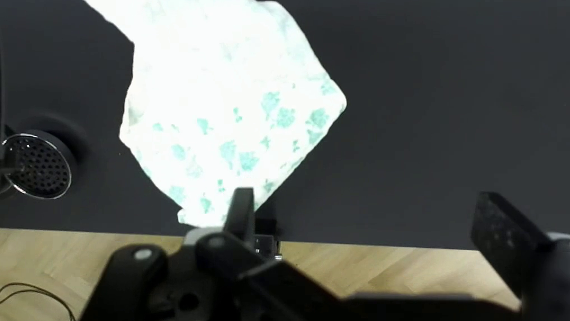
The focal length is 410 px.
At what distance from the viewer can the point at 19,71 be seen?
485 mm

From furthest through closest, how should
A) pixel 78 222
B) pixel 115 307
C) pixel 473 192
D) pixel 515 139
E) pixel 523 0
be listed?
pixel 78 222 → pixel 473 192 → pixel 515 139 → pixel 523 0 → pixel 115 307

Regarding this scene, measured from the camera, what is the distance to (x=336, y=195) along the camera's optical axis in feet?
1.75

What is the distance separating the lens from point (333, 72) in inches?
18.08

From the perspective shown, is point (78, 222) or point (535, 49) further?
point (78, 222)

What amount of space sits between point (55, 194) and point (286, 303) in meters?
0.54

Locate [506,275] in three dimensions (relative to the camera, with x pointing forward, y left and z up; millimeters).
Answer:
(136, -73, -38)

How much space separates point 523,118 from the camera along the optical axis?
1.539 feet

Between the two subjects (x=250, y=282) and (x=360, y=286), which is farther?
(x=360, y=286)

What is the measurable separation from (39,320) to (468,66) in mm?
2069

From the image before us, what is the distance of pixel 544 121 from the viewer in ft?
1.54

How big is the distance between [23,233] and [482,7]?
178.5 cm

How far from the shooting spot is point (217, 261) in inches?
4.21

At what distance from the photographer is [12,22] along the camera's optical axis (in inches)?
18.05

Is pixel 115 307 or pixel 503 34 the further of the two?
pixel 503 34

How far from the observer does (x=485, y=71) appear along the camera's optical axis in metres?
0.45

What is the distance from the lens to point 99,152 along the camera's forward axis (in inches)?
20.86

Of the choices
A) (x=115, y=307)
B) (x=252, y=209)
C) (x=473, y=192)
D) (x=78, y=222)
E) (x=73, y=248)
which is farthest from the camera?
(x=73, y=248)

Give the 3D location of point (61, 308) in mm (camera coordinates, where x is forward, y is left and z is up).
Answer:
(1805, 970, -643)

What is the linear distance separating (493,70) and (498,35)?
37mm

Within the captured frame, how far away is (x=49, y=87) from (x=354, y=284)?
1.23m

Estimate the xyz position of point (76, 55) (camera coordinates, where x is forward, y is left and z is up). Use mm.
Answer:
(471, 237, 119)

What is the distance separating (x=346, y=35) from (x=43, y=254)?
1.70 metres
